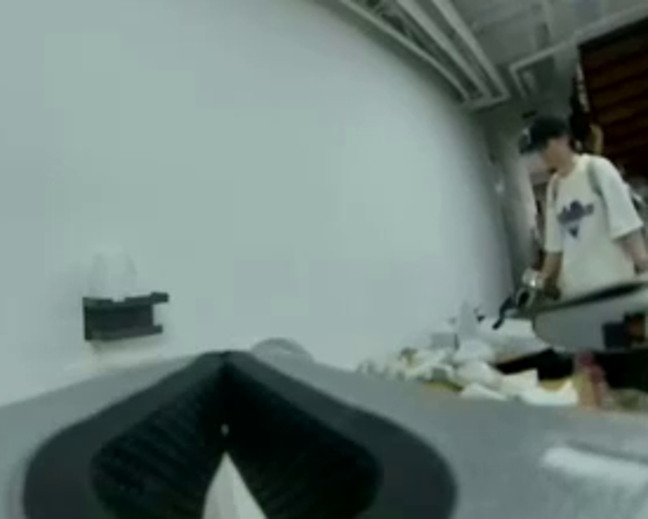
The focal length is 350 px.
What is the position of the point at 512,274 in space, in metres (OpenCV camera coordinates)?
(2.713, 0.283, 5.278)

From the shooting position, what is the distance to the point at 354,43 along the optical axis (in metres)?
2.05

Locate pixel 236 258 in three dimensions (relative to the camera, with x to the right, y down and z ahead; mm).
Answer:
(-276, 1, 1138)

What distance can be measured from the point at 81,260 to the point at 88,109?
40.2 centimetres

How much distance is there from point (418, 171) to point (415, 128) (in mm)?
377

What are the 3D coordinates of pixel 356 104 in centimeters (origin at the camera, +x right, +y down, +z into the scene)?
(21.8, -85.1, 193.3)

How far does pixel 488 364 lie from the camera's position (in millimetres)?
1693

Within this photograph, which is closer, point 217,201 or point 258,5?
point 217,201

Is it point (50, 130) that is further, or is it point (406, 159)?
point (406, 159)

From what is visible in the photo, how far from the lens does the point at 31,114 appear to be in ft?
1.93

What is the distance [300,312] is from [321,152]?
71.1cm

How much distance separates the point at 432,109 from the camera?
3156 millimetres

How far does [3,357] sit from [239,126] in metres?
1.01

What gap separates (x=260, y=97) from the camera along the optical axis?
1.28 m

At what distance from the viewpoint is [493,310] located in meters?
4.06

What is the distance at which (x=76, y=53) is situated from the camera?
26.63 inches

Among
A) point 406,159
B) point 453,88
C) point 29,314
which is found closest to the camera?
point 29,314

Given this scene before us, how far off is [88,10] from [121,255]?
0.73 metres

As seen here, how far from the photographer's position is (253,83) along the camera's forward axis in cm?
125.3

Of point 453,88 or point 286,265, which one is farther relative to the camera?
point 453,88

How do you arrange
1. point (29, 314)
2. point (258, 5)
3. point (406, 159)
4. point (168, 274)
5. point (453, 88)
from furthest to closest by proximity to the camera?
point (453, 88)
point (406, 159)
point (258, 5)
point (168, 274)
point (29, 314)

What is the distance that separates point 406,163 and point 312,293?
136.1cm

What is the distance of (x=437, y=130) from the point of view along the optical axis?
10.253 ft
